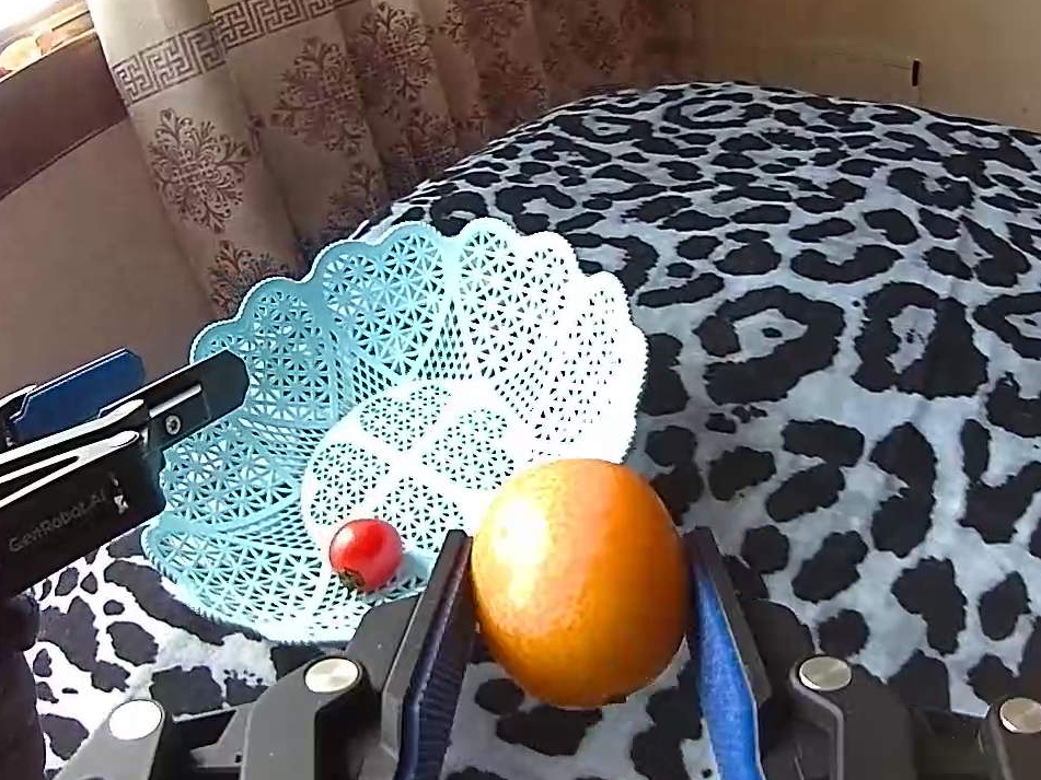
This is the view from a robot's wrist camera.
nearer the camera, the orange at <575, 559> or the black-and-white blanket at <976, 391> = orange
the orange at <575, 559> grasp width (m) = 0.034
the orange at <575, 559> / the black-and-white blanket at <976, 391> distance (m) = 0.244
